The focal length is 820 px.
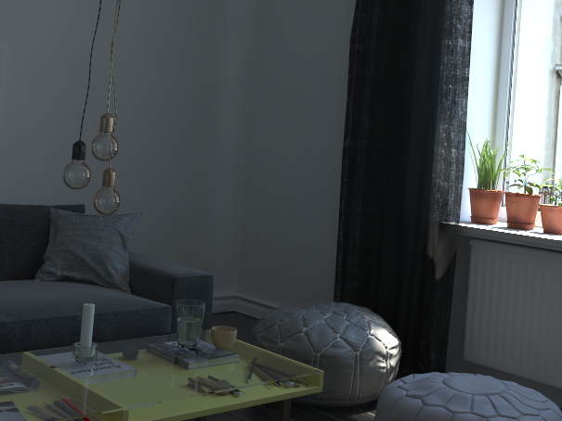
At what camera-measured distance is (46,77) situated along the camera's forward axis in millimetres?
4374

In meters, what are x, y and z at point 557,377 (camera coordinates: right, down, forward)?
(1.23, 0.74, 3.70)

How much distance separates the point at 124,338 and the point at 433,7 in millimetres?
2149

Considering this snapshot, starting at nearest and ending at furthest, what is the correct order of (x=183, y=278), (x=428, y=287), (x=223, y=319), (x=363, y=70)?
(x=183, y=278), (x=428, y=287), (x=363, y=70), (x=223, y=319)

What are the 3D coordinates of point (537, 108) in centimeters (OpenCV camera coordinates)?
(136, -54, 427)

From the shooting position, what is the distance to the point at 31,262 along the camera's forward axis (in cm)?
397

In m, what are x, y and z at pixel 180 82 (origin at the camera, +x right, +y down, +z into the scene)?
(-0.61, -0.78, 4.92)

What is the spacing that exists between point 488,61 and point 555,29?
1.29 feet

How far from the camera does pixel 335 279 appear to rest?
14.9ft

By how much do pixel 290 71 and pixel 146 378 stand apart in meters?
6.79

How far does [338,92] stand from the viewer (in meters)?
4.70

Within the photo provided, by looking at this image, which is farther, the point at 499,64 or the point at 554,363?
the point at 499,64

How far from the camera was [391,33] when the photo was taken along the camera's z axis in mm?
4204

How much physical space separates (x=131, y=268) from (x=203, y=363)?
23.8ft

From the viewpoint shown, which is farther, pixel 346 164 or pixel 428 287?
pixel 346 164

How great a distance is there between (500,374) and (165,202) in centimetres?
215

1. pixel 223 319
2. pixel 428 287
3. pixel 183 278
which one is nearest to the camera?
pixel 183 278

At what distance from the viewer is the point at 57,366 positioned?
35.7 feet

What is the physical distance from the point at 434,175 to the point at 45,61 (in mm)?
2137

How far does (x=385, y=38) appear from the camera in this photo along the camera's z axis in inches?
167

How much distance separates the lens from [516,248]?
3845mm

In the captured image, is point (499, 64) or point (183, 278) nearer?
point (183, 278)

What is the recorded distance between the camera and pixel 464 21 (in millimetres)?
3876
